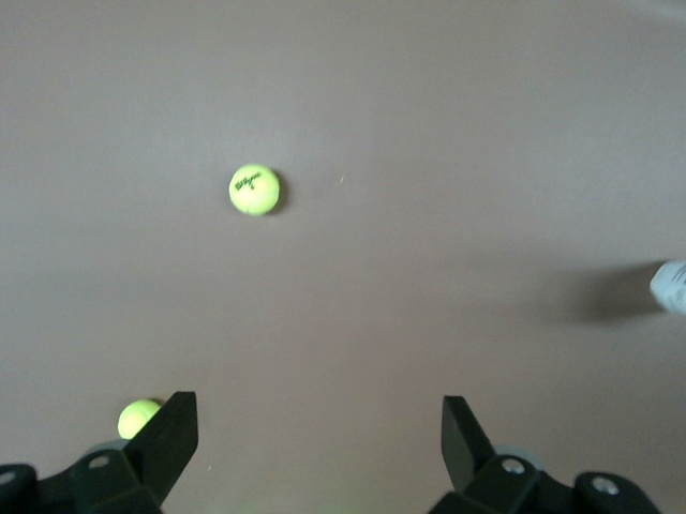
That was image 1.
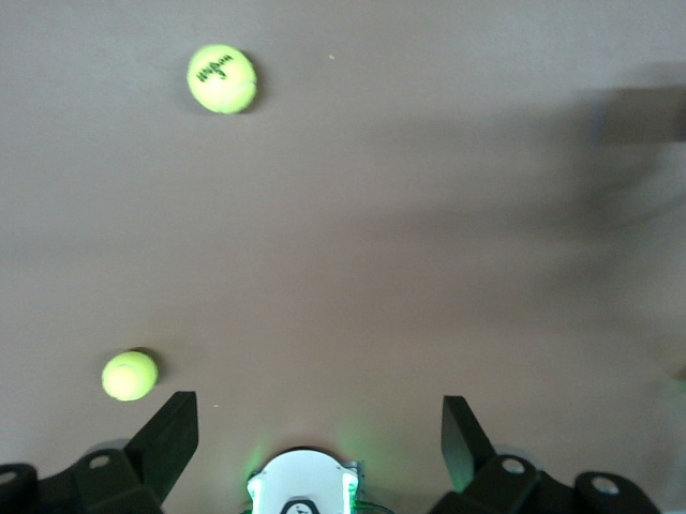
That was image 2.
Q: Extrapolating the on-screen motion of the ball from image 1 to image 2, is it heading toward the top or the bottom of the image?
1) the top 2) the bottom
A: 1
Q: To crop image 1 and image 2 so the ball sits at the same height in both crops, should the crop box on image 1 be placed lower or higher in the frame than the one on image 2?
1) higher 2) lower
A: 2
